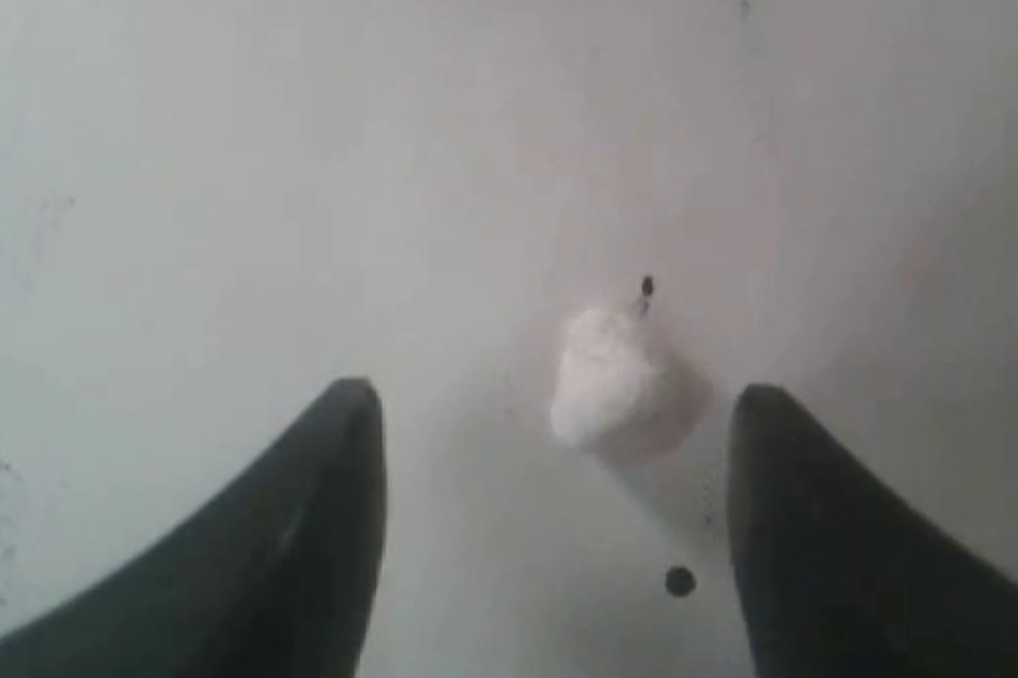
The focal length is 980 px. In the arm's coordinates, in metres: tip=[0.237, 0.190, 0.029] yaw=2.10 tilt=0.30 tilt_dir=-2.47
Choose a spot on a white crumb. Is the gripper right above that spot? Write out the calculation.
White crumb: pixel (611, 385)
Going straight down, the gripper lands at: (553, 411)
Error right in the image ≈ 0.007 m
Error up in the image ≈ 0.005 m
Image right, in the arm's axes = (cos(yaw), sin(yaw)) = (cos(2.10), sin(2.10)) = (-0.505, 0.863)
Image up, in the arm's axes = (-sin(yaw), cos(yaw)) = (-0.863, -0.505)
Move = error right × image right + error up × image up = 0.007 × (-0.505, 0.863) + 0.005 × (-0.863, -0.505) = (-0.008, 0.004) m
Target = tip + move = (0.237, 0.190) + (-0.008, 0.004) = (0.229, 0.194) m
Distance to move = √((-0.008)² + 0.004²) = 0.009 m
Lined up (within 0.02 m)? 0.009 < 0.02, so yes
